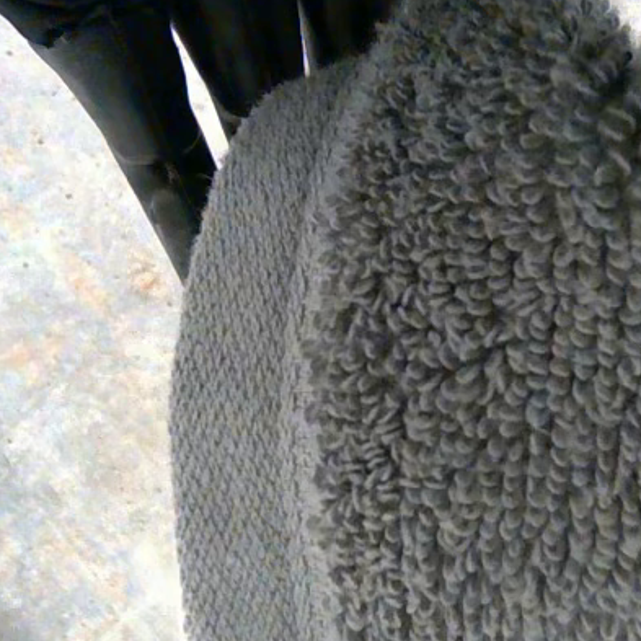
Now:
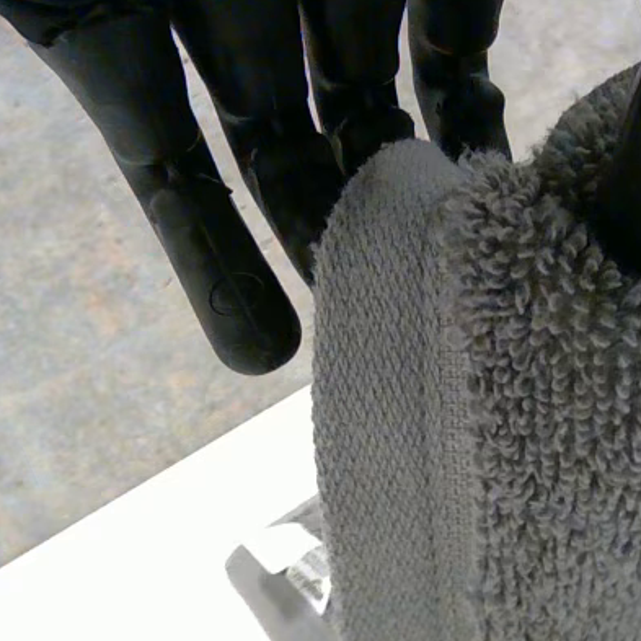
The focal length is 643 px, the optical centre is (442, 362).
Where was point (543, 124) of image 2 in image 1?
hidden
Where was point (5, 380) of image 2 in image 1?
[172, 573]
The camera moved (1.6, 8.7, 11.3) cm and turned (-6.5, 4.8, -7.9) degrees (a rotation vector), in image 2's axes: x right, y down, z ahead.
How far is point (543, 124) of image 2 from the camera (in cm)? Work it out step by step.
In image 1: hidden, so can't triangulate
Estimated depth ≈ 72.2 cm
